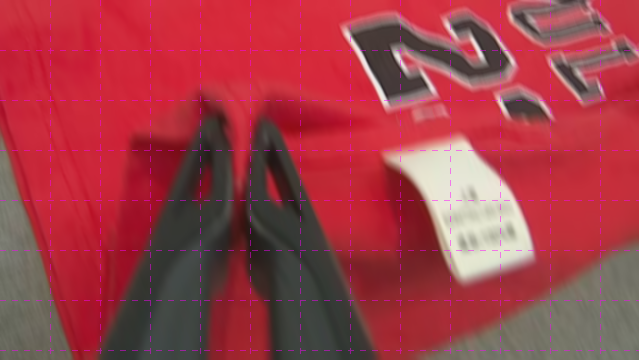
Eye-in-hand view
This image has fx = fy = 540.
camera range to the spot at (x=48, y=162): 158mm
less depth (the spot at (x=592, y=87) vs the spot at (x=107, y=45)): The spot at (x=107, y=45)
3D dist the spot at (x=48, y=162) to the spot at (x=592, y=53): 247mm
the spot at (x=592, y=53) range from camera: 274mm
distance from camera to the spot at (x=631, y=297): 228mm
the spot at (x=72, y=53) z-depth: 173mm
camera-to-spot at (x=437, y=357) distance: 190mm
